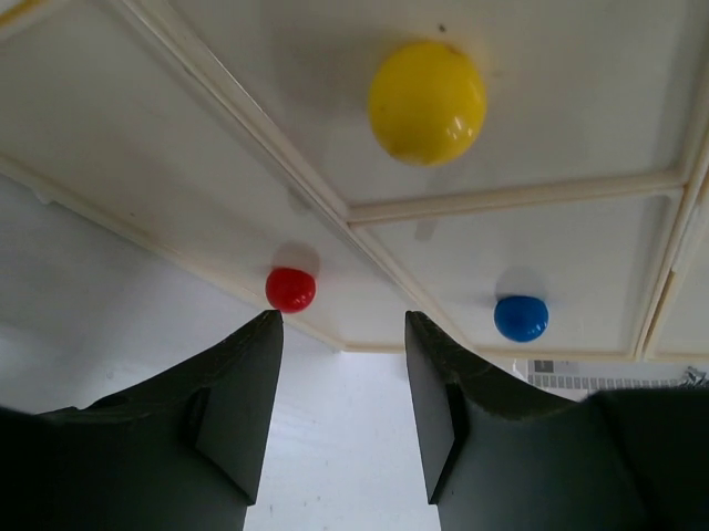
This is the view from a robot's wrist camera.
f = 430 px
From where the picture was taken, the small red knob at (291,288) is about 16 cm away.
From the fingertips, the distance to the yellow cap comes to 10 cm.
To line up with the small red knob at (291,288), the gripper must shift left.
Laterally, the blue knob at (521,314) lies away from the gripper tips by 6 cm to the right.
